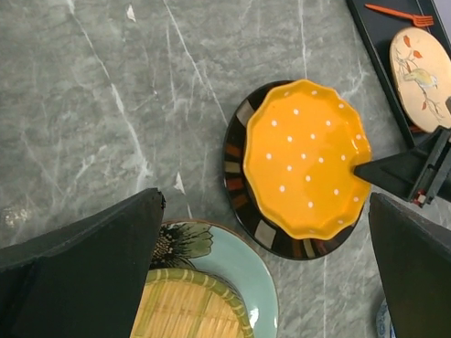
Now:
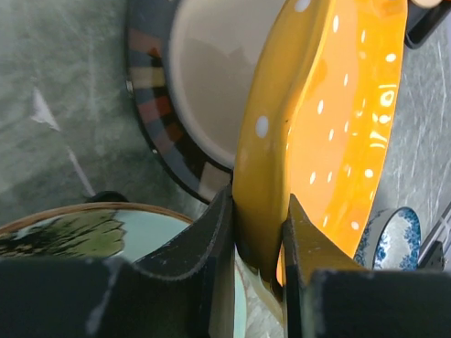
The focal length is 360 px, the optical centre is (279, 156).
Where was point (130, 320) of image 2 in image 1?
on the gripper
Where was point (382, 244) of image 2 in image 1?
hidden
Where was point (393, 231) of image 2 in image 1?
hidden
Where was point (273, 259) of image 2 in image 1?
moved
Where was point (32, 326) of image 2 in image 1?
on the gripper
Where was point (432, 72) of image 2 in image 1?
out of view
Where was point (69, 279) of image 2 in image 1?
on the gripper
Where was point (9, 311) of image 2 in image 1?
on the gripper
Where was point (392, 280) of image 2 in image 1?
on the gripper
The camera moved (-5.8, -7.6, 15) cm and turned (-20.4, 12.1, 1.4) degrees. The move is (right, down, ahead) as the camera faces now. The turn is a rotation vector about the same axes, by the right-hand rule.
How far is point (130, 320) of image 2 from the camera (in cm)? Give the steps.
Same point in image 1: it moves with the camera, so can't triangulate
Depth by eye ≈ 3.9 cm
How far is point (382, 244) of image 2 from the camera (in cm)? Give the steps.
Same point in image 1: hidden, so can't triangulate
Depth by eye ≈ 46.7 cm
